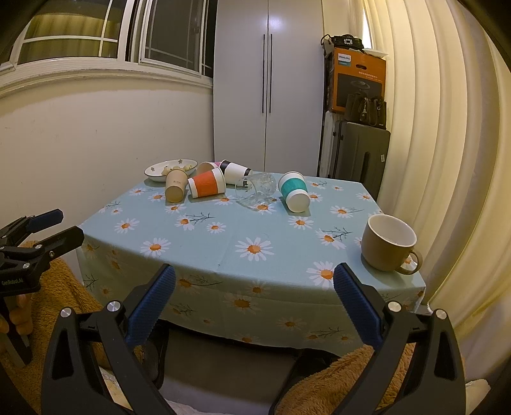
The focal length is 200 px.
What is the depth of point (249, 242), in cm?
36.1
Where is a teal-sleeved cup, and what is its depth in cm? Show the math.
Location: (291, 183)
Edge pixels: (282, 195), (306, 188)
Apparent span = sqrt((306 - 282)^2 + (195 - 188)^2) = 25 px
Real span: about 5.9 cm
Distance = focal length * real span / apparent span = 200 * 5.9 / 25 = 47.2 cm
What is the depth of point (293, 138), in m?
1.683
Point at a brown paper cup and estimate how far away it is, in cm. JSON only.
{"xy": [176, 180], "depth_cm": 49.4}
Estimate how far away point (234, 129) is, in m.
1.740
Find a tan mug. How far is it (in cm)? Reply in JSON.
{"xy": [387, 242], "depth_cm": 24.6}
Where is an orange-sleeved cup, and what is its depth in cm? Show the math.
Location: (208, 183)
Edge pixels: (189, 188), (224, 178)
Apparent span = sqrt((224 - 189)^2 + (188 - 178)^2) = 36 px
Real span: about 9.5 cm
Distance = focal length * real span / apparent span = 200 * 9.5 / 36 = 52.8 cm
